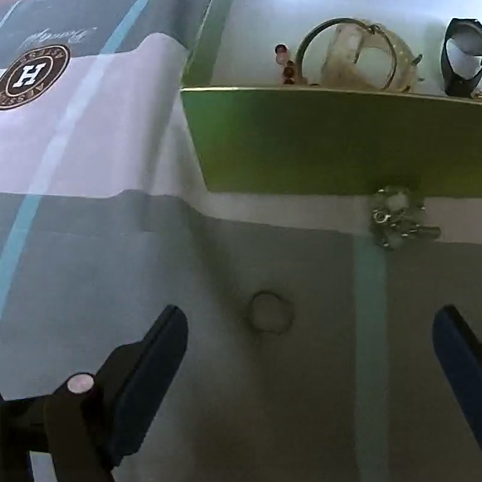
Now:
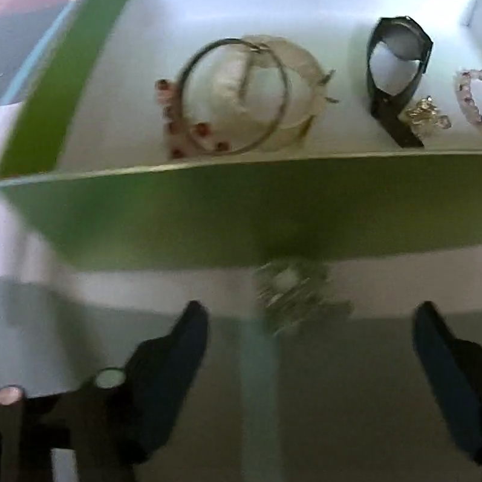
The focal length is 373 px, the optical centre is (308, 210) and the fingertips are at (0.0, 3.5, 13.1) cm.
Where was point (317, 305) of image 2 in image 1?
[415, 227]
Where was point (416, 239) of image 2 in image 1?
out of view
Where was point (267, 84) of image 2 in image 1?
[375, 59]
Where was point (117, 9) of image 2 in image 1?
out of view
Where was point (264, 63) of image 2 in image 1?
[375, 41]
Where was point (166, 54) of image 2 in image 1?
[270, 26]
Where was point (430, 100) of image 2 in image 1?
out of view
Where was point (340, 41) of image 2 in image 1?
[417, 35]
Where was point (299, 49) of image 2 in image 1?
[394, 35]
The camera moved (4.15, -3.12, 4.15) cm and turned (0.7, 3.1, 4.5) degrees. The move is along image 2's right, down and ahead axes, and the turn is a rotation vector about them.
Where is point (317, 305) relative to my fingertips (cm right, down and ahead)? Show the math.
Same point in image 1: (415, 227)
Lens distortion: small
Without the rotation = (415, 227) rotated by (-0.7, -3.1, -4.5) degrees = (395, 224)
Parallax in y = 224 - 305 = -81 px
Pixels from centre = 224 - 210 = 14 px
Depth = (focal length * move down - pixels from centre * move ahead) / parallax = (373 * (-3.12) - 14 * 4.15) / (-81) = (-1163.76 - 58.1) / (-81) = -1221.86 / (-81) = 15.1 cm
Right of the camera = (x - centre x) * depth / focal length = (317 - 308) * 15.1 / 373 = 0.4 cm
Down from the camera = (y - centre y) * depth / focal length = (305 - 210) * 15.1 / 373 = 3.8 cm
Offset = (right, down, depth) - fingertips = (0.4, 3.8, 15.1) - (0.0, 3.5, 13.1) = (0.4, 0.3, 2.0) cm
Is that point where the fingertips would close? no
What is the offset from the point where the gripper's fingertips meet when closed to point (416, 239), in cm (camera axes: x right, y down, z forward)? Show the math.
Same point in image 1: out of view, so can't triangulate
Depth by eye ~ 14.9 cm
Right of the camera = (x - centre x) * depth / focal length = (416 - 308) * 14.9 / 373 = 4.3 cm
Down from the camera = (y - centre y) * depth / focal length = (239 - 210) * 14.9 / 373 = 1.2 cm
Offset = (right, down, depth) - fingertips = (4.3, 1.2, 14.9) - (0.0, 3.5, 13.1) = (4.3, -2.3, 1.8) cm
Is that point where the fingertips would close? no
